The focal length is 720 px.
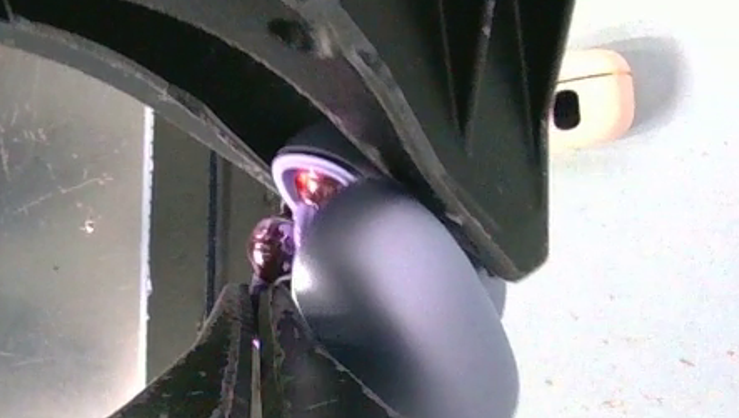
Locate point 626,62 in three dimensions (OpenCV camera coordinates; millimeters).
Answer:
(119, -69, 360)

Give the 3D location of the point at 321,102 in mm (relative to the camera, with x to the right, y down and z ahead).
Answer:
(-7, -16, 107)

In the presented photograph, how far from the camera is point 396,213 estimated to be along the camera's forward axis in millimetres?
114

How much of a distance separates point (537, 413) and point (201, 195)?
255 millimetres

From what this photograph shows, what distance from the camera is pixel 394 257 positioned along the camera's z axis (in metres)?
0.11

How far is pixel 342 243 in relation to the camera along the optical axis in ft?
0.37

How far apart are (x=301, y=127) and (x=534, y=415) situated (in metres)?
0.28

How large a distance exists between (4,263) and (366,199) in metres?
0.58

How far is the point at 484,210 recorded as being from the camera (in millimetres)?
128

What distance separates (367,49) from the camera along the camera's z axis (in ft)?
0.30

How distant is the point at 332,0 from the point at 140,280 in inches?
18.40

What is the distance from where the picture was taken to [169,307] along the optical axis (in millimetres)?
498

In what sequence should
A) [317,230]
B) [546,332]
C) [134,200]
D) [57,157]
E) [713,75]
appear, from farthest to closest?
[57,157], [134,200], [546,332], [713,75], [317,230]

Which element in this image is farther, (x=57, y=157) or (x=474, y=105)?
(x=57, y=157)

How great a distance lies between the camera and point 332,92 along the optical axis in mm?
102

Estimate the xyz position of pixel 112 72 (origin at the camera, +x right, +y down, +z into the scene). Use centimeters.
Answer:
(-4.4, -2.3, 11.8)

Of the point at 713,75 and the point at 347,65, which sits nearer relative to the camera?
the point at 347,65

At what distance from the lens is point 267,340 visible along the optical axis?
0.11m

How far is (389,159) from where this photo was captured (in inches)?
4.57

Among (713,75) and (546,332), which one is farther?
(546,332)

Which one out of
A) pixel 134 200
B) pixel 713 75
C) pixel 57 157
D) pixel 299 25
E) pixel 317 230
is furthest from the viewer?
pixel 57 157

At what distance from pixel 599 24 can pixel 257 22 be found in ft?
1.03

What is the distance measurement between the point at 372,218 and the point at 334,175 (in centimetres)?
1.6
